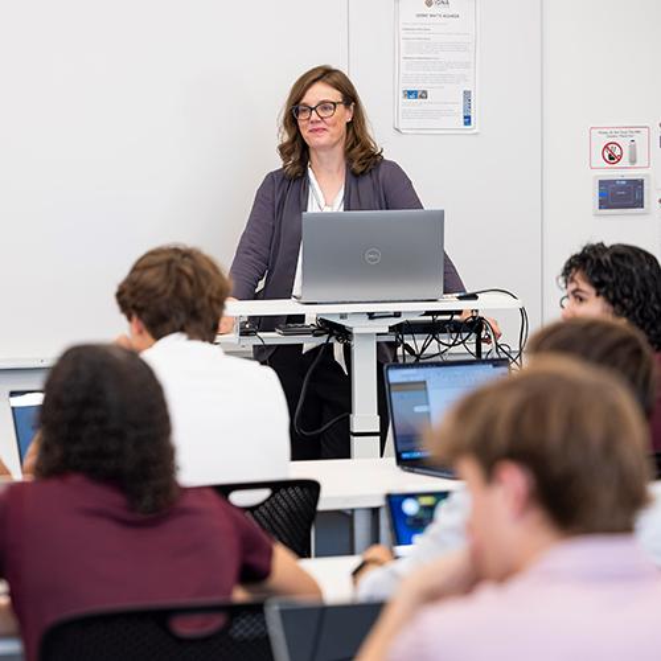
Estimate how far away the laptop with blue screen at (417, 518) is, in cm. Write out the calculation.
Endpoints: (385, 496), (448, 496)
Actual size ~ 13.6 cm
Apparent size = 448 - 385 = 63 px
Focal length ~ 2410 px
Depth = focal length * actual size / apparent size = 2410 * 13.6 / 63 = 520.3 cm
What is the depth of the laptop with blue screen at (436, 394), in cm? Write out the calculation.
Endpoints: (384, 370), (509, 370)
Actual size ~ 30.0 cm
Apparent size = 509 - 384 = 125 px
Depth = focal length * actual size / apparent size = 2410 * 30.0 / 125 = 578.4 cm
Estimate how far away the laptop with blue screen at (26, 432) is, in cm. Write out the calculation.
Endpoints: (19, 391), (21, 465)
Actual size ~ 18.6 cm
Apparent size = sqrt((21 - 19)**2 + (465 - 391)**2) = 74 px
Depth = focal length * actual size / apparent size = 2410 * 18.6 / 74 = 605.8 cm
